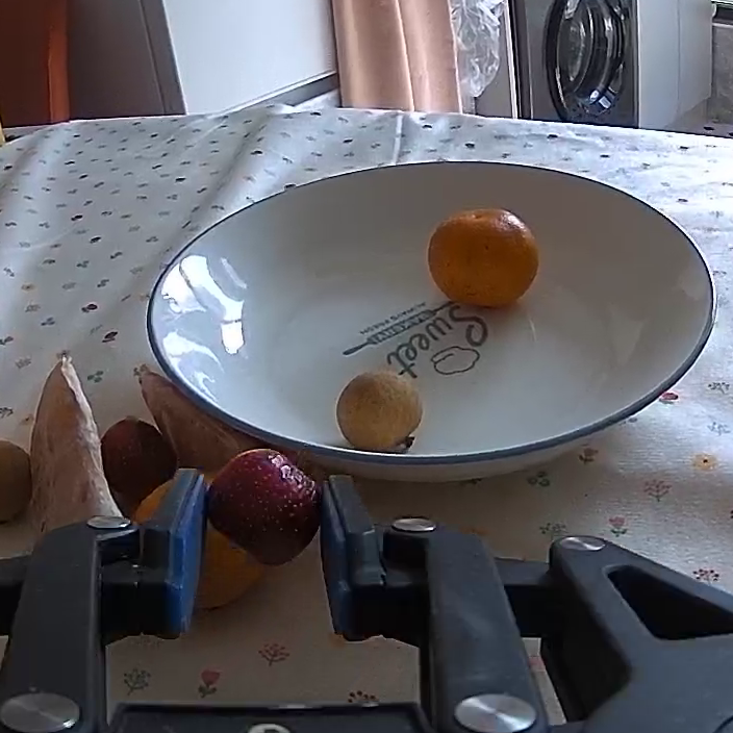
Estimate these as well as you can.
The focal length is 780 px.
If a divider were set up midway between the large orange @ (485, 257) and the red fruit @ (259, 501), which compartment would the large orange @ (485, 257) end up in, from the camera's view: left or right?
Answer: right
Lit by the same flash from equal distance, which of the red fruit @ (259, 501) or the large orange @ (485, 257) would block less of the light?
Answer: the red fruit
Starting a slow downward pan at the top of the picture, which would a viewer see before the other: the red fruit @ (259, 501) or the large orange @ (485, 257)?
Answer: the large orange
If a grasp were aimed at the exact centre of this view, on which side of the gripper would the large orange @ (485, 257) be, left or right?
Answer: right
Is the sign of range_to(the large orange @ (485, 257)) minus range_to(the red fruit @ (259, 501)) negative or positive?
Answer: positive
If pixel rows were numbered from the bottom of the photo upward, which of the large orange @ (485, 257) or the red fruit @ (259, 501) would sit on a higher-numbered row?
Answer: the large orange
